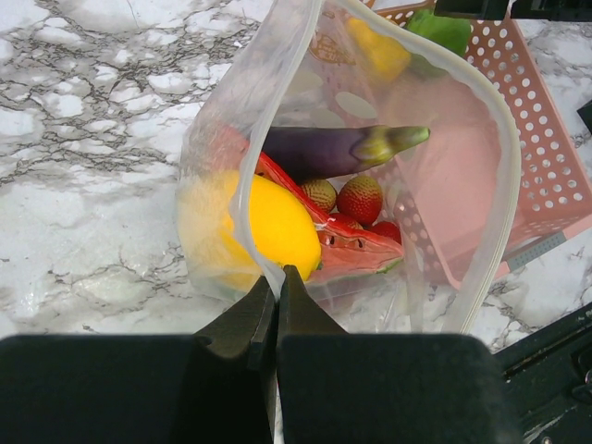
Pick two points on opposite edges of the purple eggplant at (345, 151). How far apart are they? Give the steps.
Actual size ≈ 3.0 cm
Endpoints: (345, 127), (346, 173)
Apparent size = √((346 − 345)² + (173 − 127)²) = 46 px
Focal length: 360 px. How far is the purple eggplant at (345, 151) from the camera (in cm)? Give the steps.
Depth = focal length × actual size / apparent size = 360 × 3.0 / 46 = 23.5 cm
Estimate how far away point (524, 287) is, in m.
0.426
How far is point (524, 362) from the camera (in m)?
0.408
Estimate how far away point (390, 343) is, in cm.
3.3
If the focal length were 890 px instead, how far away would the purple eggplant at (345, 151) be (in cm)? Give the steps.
Depth = focal length × actual size / apparent size = 890 × 3.0 / 46 = 58.0 cm
